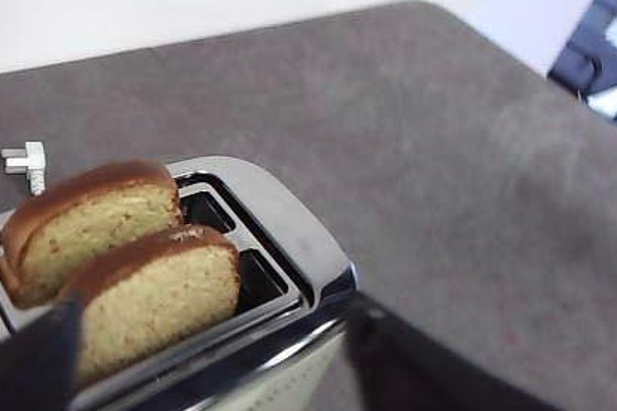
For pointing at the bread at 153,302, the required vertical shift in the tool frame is down.
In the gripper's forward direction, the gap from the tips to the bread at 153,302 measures 171 millimetres.
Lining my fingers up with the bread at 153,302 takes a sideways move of 30 millimetres to the left.
